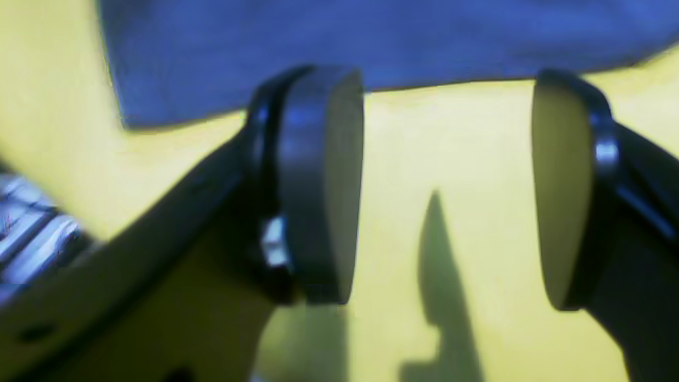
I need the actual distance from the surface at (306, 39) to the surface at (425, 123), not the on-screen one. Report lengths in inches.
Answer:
2.1 inches
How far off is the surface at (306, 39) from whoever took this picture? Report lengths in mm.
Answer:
207 millimeters
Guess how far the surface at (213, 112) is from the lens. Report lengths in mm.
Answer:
205 millimeters
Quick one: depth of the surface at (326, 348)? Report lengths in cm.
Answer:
21.4 centimeters
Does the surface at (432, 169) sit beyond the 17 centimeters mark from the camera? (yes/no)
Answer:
yes
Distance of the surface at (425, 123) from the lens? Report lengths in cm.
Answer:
21.3 centimeters
